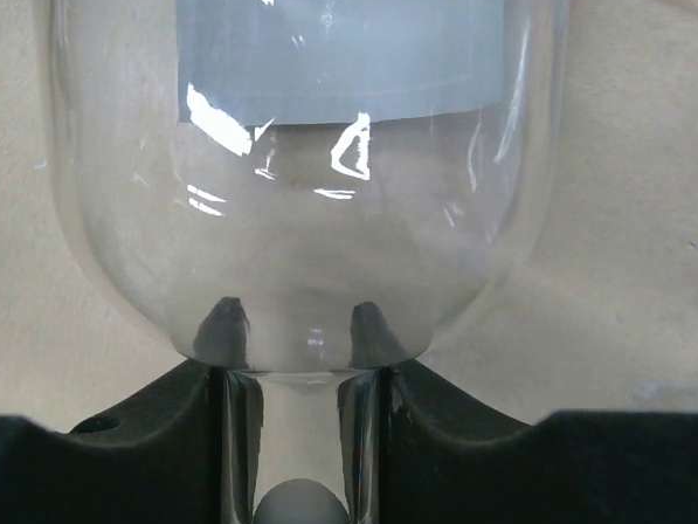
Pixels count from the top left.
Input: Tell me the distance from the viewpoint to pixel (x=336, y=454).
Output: Around 0.184 metres.
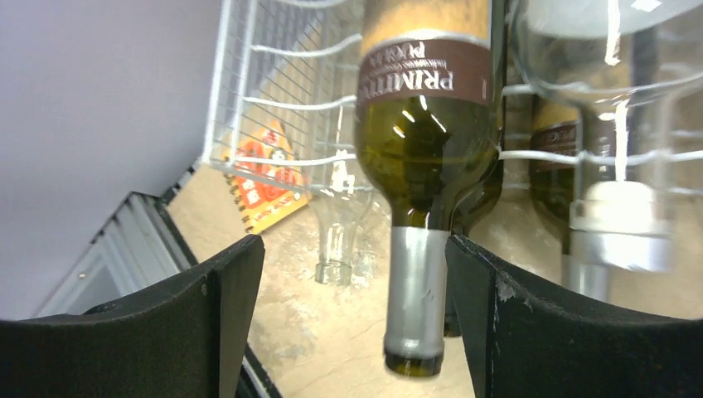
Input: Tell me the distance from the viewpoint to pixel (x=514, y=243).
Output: Around 0.290 metres.
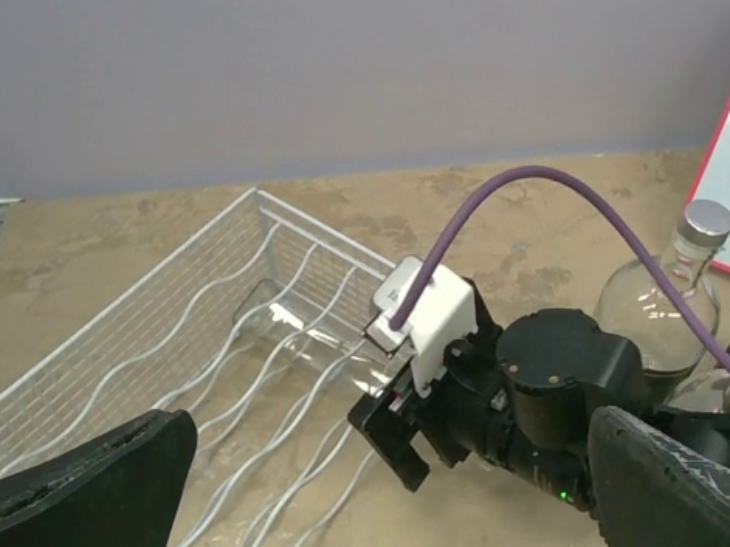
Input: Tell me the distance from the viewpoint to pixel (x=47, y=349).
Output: Around 0.657 metres.
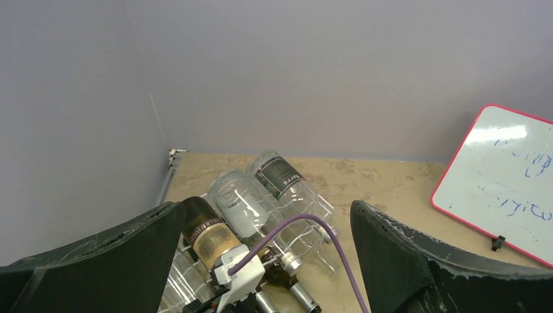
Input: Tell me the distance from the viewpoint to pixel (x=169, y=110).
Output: Around 0.788 metres.
